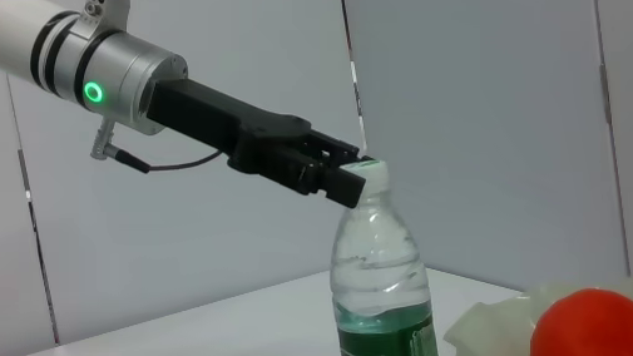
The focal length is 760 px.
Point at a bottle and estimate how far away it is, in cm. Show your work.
Pixel: (379, 280)
Opposite edges: (335, 315), (429, 302)
Size in pixels = √((429 − 335)² + (315 − 302)²) = 95 px
Physical size ≈ 5.7 cm
Depth = focal length × physical size / size in pixels = 760 × 5.7 / 95 = 45.6 cm
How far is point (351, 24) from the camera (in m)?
0.95
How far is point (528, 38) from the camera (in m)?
0.68
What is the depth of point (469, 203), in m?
0.80
